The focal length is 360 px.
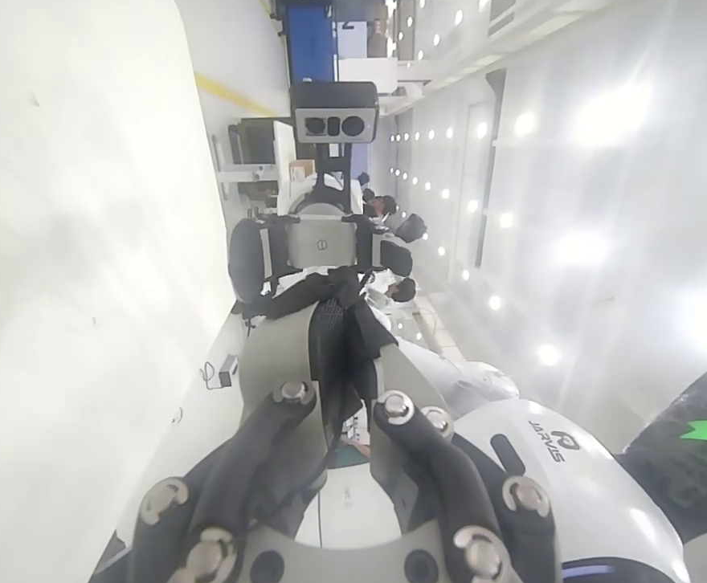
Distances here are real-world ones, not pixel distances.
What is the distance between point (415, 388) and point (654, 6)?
563.0cm

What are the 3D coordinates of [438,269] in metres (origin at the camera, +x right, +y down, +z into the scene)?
(1.671, -0.402, 7.085)

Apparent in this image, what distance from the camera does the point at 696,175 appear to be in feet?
11.577

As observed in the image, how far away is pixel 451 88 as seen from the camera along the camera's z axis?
634.5 centimetres

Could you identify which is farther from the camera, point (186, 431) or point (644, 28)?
point (644, 28)

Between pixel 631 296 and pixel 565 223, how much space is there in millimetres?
1234

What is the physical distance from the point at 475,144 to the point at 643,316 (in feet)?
12.339

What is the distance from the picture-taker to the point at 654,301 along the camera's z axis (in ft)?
12.695

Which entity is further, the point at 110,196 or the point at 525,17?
the point at 525,17

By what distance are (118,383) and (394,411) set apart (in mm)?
445

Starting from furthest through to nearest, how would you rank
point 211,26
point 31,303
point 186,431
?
point 211,26 → point 186,431 → point 31,303

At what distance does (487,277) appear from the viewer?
6162 millimetres

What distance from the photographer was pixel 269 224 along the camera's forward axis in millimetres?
277

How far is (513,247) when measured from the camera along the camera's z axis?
5.628 metres

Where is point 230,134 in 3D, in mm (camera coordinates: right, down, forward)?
(-1042, -1316, 3144)

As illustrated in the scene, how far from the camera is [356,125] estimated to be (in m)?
0.290

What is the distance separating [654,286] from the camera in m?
3.869

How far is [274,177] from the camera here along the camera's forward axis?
233.3cm

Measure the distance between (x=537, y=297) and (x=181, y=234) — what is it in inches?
214.92

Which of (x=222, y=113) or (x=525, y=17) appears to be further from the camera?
(x=525, y=17)

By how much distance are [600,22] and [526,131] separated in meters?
1.308

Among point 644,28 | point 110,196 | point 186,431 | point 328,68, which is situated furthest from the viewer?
point 328,68

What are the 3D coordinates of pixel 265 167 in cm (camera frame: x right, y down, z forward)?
(-57.2, -79.3, 238.6)
